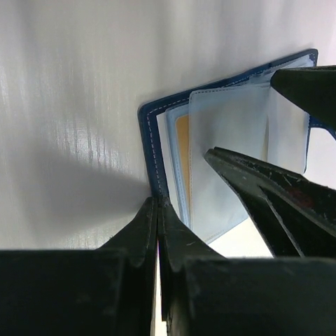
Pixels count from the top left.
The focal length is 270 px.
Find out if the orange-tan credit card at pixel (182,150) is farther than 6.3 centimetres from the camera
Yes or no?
yes

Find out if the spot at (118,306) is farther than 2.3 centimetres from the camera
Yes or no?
yes

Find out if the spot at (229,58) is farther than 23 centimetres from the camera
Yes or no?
no

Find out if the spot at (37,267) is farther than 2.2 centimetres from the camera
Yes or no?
yes

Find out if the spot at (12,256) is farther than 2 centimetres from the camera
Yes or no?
yes

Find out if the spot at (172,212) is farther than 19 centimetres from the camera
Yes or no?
no

